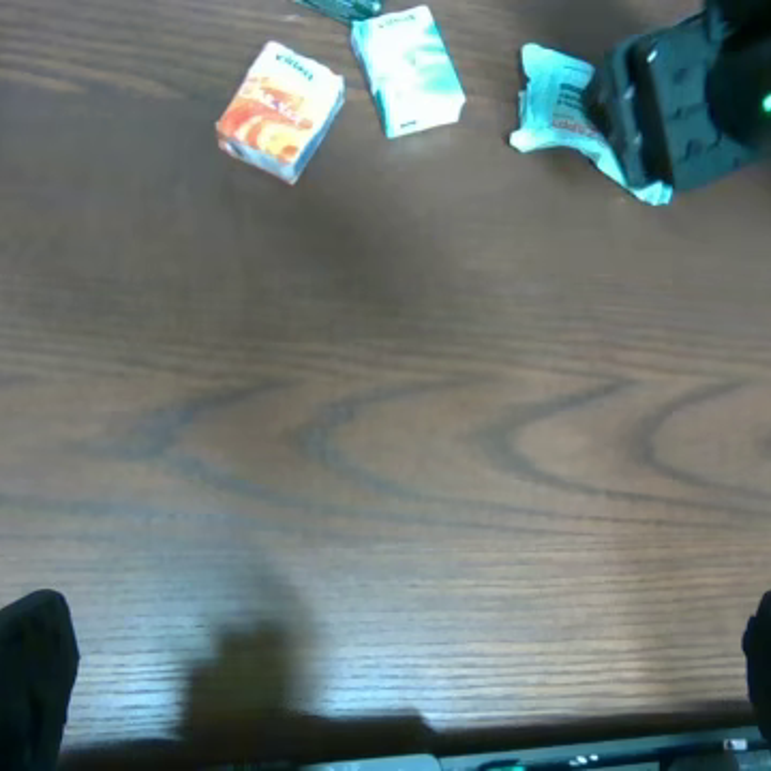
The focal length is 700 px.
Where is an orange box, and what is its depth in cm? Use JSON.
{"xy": [277, 118], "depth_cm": 41.4}
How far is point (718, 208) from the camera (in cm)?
49.3
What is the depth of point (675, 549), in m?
0.435
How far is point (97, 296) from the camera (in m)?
0.401
